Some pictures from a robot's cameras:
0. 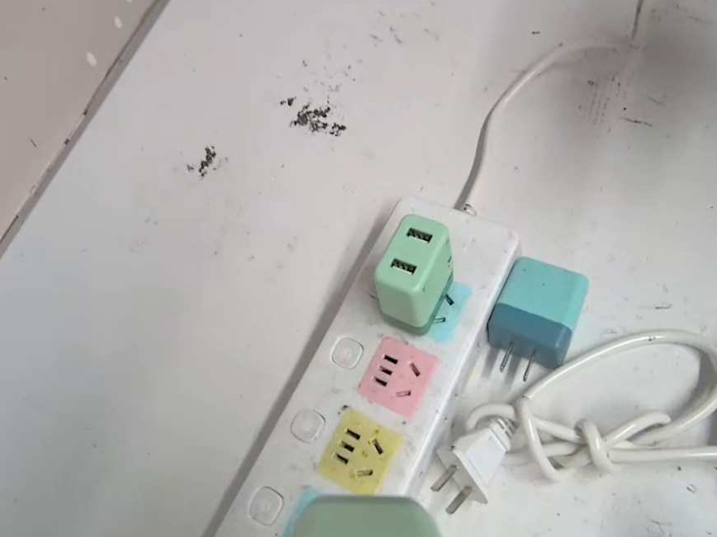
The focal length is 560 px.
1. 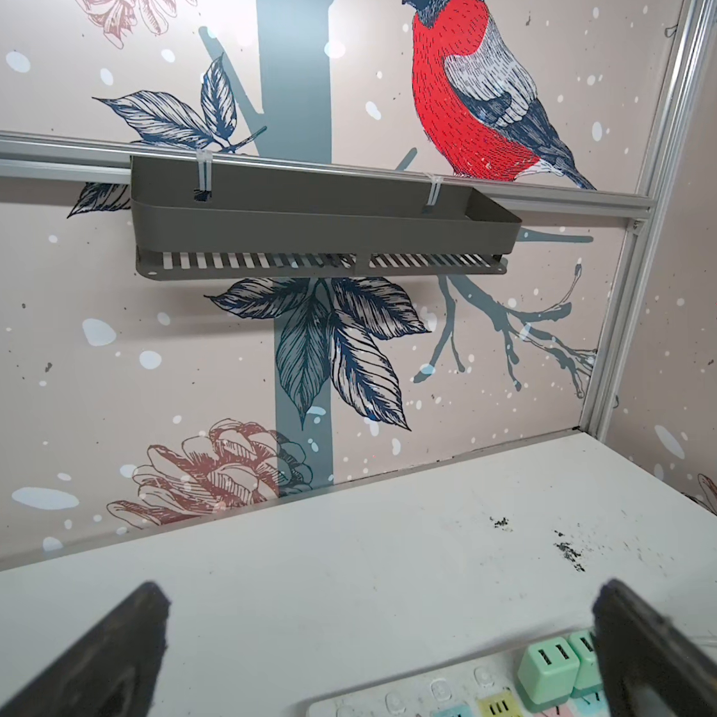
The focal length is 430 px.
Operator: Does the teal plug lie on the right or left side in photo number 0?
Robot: right
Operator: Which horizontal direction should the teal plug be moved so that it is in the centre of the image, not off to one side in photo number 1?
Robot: left
